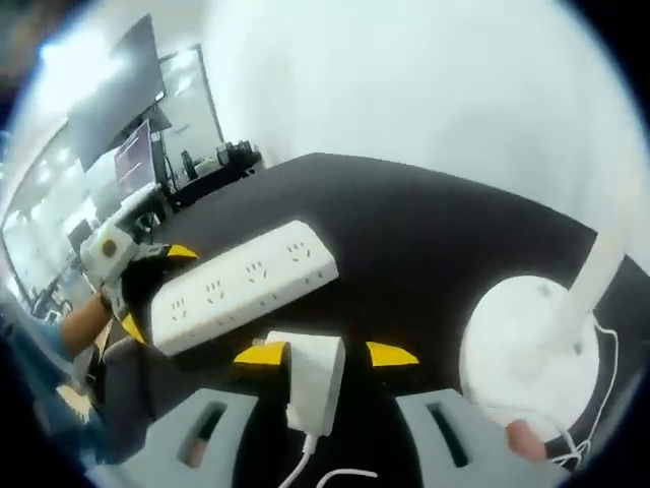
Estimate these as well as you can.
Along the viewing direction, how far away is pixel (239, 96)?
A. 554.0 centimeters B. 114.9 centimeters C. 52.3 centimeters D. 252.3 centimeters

B

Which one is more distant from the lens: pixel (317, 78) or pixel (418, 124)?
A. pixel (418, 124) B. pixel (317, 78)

B

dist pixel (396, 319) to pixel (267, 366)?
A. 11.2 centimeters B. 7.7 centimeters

A

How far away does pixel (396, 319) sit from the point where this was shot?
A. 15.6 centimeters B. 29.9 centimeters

A

